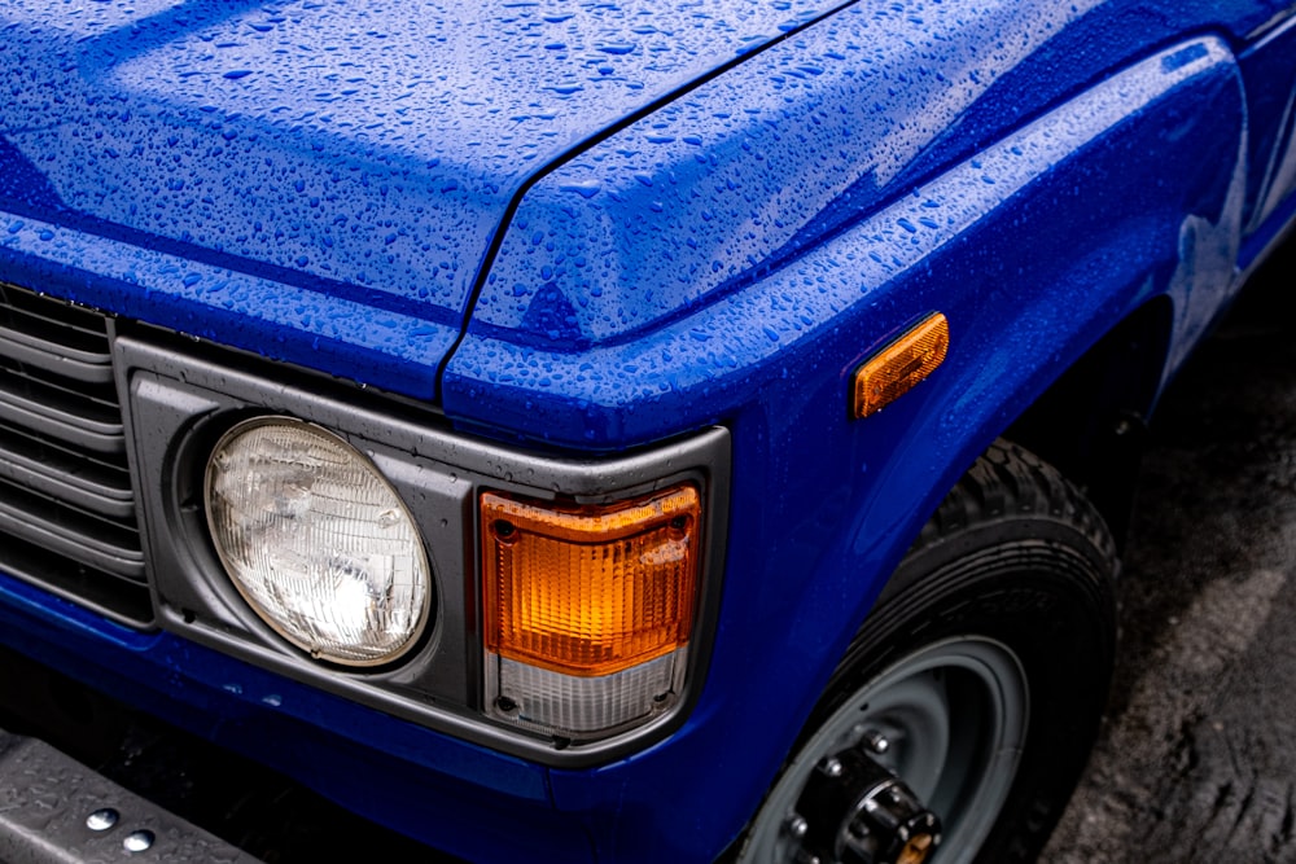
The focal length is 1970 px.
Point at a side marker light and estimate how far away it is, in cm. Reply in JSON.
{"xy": [901, 365], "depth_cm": 126.8}
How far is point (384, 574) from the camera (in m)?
1.210
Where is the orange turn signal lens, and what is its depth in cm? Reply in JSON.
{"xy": [590, 579], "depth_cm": 116.1}
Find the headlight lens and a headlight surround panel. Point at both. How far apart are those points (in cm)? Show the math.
Headlight lens: at (316, 542), depth ~ 121.8 cm
Headlight surround panel: at (437, 512), depth ~ 115.7 cm
Difference across the image ~ 8.4 cm
Depth difference = 121.8 - 115.7 = 6.1 cm
Straight-line distance = sqrt(difference across the image**2 + depth difference**2) = sqrt(8.4**2 + 6.1**2) = 10.4 cm
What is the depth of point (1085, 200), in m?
1.431
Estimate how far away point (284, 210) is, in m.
1.199
